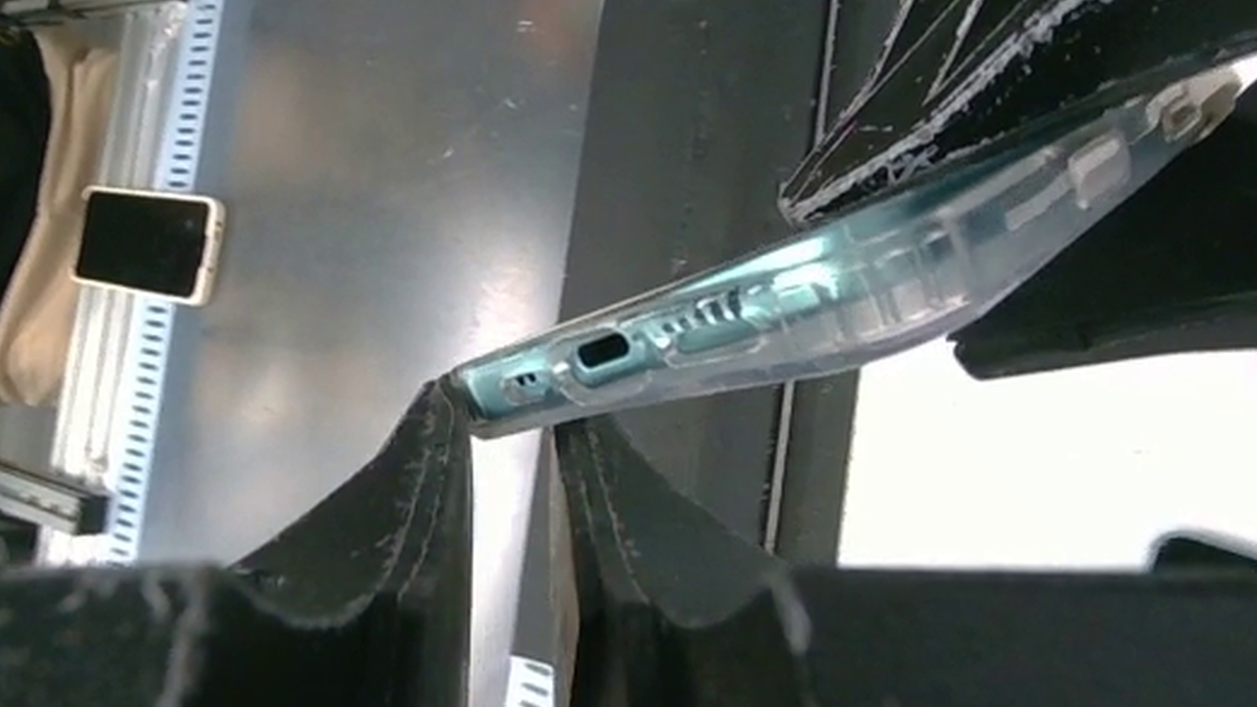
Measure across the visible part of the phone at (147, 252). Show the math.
Real size ≈ 7.3 cm
Edge pixels: (141, 292), (156, 194)
Apparent size = √((156 - 141)² + (292 - 194)²) = 99 px
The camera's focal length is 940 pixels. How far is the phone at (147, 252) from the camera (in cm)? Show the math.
Distance = focal length × real size / apparent size = 940 × 7.3 / 99 = 69.3 cm
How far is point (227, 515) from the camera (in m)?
0.630
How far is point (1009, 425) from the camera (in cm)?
39.5
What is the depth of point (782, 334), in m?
0.104
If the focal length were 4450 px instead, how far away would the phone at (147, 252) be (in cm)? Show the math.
Distance = focal length × real size / apparent size = 4450 × 7.3 / 99 = 328.1 cm
